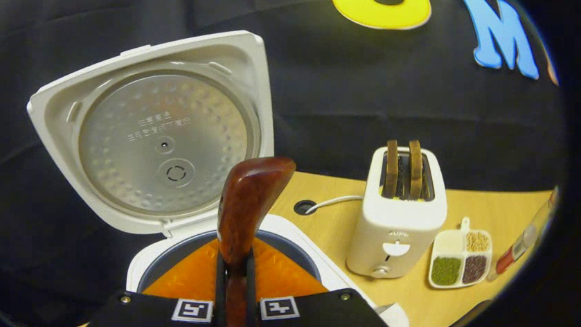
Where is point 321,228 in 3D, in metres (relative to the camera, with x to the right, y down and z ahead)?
(0.072, 0.157, 0.458)

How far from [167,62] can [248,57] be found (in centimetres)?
7.2

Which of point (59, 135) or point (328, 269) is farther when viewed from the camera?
point (328, 269)

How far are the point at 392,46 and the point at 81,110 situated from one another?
2.174ft

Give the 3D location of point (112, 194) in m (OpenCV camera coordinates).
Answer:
(-0.176, 0.041, 0.171)

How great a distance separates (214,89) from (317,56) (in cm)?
49.7

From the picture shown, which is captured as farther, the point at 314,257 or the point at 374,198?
the point at 374,198

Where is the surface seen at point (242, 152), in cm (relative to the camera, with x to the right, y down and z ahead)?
(-5.1, -1.3, 23.7)

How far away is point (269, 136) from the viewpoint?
0.782 ft

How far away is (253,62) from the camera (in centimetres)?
18.0

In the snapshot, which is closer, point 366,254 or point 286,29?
point 366,254

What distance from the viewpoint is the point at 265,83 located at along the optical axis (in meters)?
0.20

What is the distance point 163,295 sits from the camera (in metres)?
0.07

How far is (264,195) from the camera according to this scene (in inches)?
3.45

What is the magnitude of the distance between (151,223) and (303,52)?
23.86 inches

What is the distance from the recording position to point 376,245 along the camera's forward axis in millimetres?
270

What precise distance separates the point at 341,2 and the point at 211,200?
2.075 feet

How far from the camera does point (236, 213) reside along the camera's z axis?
0.09 metres

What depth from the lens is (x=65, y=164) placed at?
0.397 ft

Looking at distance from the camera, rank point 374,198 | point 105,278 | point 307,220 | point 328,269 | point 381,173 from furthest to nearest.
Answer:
point 105,278 > point 307,220 > point 381,173 > point 374,198 > point 328,269

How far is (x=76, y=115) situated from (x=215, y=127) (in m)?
0.13

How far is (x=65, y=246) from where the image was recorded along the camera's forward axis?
475 millimetres

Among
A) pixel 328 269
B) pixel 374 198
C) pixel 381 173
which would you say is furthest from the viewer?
pixel 381 173
